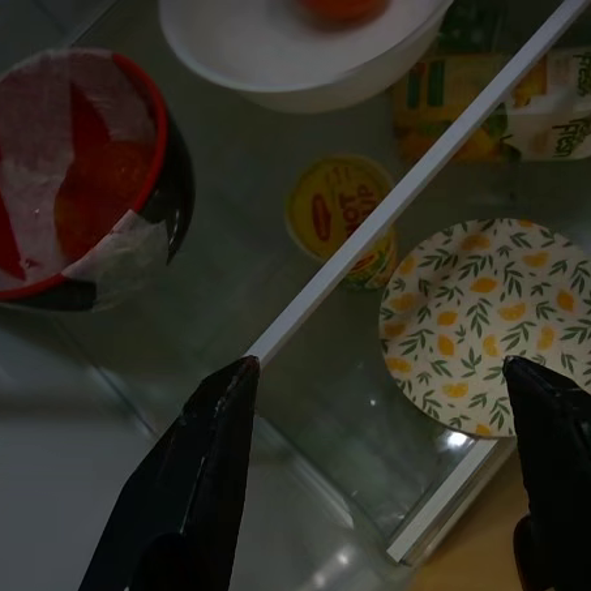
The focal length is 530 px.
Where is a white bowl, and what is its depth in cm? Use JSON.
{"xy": [298, 38], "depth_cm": 22.9}
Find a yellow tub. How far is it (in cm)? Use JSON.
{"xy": [343, 209], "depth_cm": 31.9}
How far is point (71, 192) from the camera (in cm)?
21.0
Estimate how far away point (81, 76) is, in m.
0.195
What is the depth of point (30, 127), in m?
0.205
